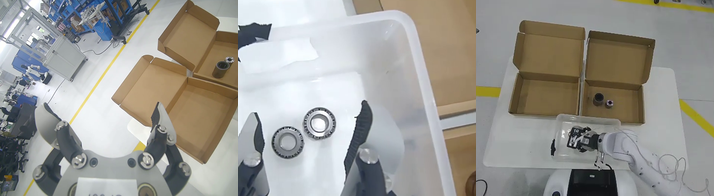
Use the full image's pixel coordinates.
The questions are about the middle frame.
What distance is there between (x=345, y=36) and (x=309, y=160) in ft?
0.47

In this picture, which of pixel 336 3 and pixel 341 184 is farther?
pixel 336 3

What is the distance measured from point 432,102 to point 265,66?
15.4 cm

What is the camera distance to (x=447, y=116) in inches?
7.23

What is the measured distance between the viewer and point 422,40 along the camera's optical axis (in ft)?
0.90

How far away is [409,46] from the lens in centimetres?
15.8

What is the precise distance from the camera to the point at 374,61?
0.710 feet

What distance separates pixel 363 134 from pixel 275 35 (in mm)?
103

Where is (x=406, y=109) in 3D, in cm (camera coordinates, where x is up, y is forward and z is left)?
(-1.0, 17.1, -4.1)

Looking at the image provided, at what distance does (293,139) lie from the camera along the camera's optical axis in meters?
0.20

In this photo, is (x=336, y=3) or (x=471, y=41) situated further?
(x=471, y=41)

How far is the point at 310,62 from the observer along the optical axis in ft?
0.63

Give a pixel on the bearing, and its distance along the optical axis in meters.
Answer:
(288,142), 0.196 meters

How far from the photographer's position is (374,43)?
0.19 metres

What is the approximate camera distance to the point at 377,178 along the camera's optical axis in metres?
0.08

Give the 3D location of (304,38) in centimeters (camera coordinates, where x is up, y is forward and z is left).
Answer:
(5.0, 14.9, 4.3)

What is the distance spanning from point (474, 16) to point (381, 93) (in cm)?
19.8

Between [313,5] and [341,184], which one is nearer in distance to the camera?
[341,184]

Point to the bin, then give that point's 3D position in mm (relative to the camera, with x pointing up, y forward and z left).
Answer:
(422, 81), at (12, 153, -47)
